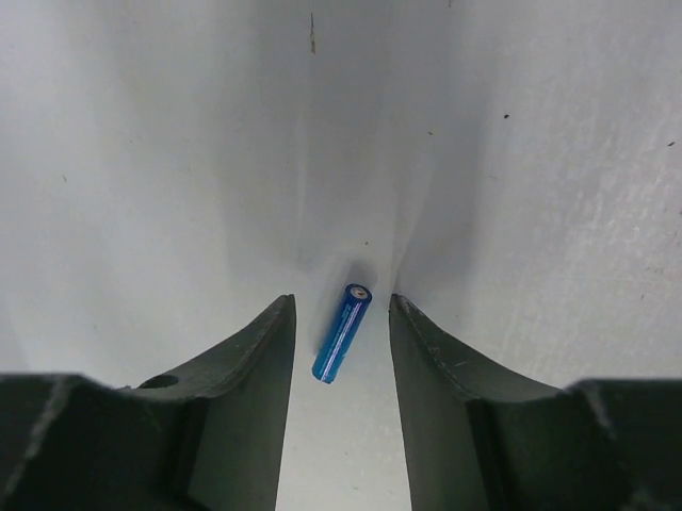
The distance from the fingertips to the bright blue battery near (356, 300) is 0.5 centimetres.
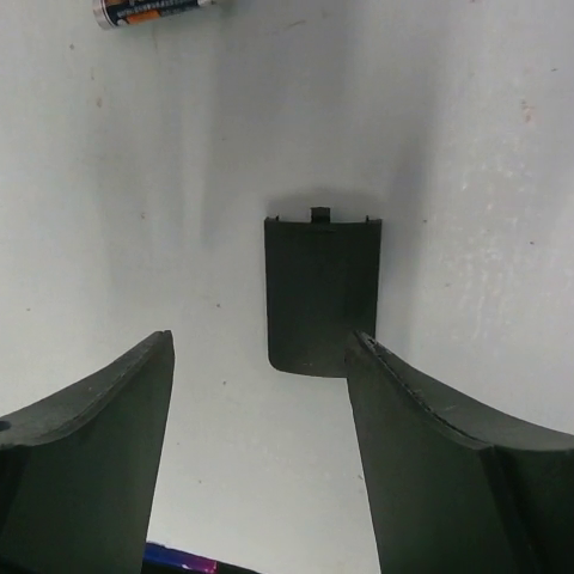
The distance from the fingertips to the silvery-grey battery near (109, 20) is 11.0 centimetres.
